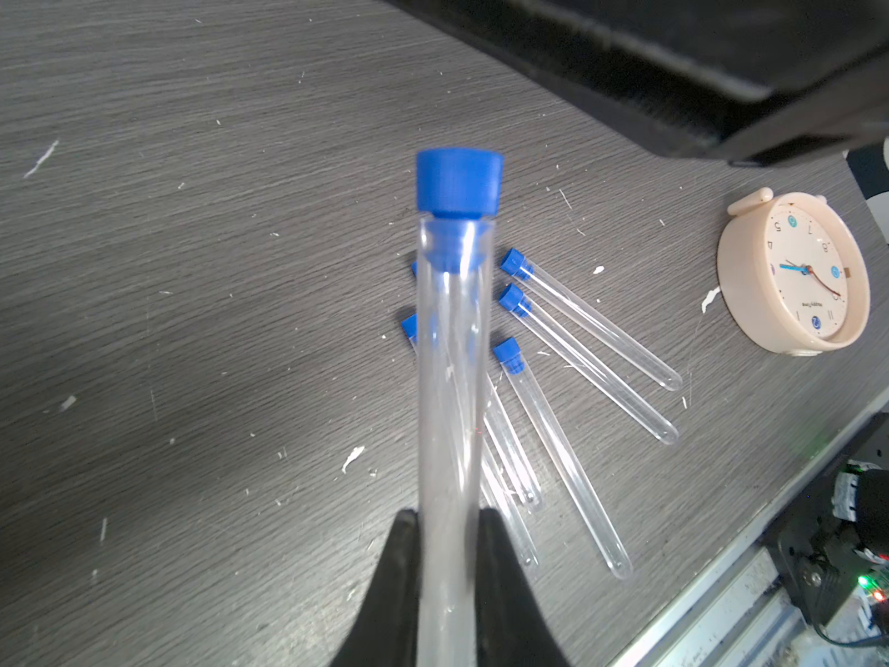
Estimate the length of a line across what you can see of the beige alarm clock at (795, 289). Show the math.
True span ≈ 13.0 cm
Edges: (771, 189), (812, 354)
Span in the image = √((812 - 771)² + (354 - 189)²) = 170 px
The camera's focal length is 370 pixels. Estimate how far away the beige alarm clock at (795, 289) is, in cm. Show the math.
Depth = focal length × true span / span in the image = 370 × 13.0 / 170 = 28.3 cm
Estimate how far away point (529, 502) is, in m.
0.23
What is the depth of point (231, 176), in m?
0.21
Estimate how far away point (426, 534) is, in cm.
8.0
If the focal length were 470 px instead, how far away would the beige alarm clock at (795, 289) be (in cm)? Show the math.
Depth = focal length × true span / span in the image = 470 × 13.0 / 170 = 35.9 cm
